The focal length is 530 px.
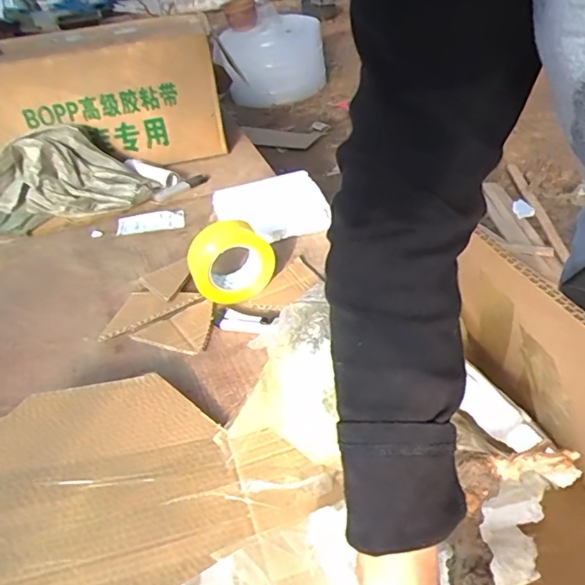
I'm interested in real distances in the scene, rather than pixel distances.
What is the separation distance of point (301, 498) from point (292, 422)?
0.089m

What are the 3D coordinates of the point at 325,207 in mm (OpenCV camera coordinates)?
(63, -163, 1005)

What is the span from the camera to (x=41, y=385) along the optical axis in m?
0.746

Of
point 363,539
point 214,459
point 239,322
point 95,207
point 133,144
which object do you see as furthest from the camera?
point 133,144

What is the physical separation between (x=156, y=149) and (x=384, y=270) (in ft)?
3.720

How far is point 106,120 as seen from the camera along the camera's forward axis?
4.213 feet

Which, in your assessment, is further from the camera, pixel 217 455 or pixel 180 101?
pixel 180 101

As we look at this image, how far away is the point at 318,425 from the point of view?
0.514 m

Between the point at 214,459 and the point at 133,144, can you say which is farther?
the point at 133,144

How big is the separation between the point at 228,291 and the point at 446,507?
1.868 feet

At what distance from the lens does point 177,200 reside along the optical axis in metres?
1.161

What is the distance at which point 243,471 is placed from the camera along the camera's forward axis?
57.3 cm

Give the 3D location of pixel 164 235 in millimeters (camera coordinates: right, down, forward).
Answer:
(-252, -112, 1038)

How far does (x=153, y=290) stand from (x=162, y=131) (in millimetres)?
591

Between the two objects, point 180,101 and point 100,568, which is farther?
point 180,101

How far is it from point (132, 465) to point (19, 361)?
1.036 feet

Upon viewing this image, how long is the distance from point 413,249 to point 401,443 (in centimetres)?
10.2

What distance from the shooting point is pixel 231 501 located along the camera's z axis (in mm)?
549

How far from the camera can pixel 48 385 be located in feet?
2.436

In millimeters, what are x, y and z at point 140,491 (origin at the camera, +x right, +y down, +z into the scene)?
(-160, 210, 555)

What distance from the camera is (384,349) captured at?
0.279m

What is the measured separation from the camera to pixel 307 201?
39.93 inches

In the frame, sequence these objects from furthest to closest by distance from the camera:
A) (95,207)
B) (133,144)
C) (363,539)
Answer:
(133,144)
(95,207)
(363,539)
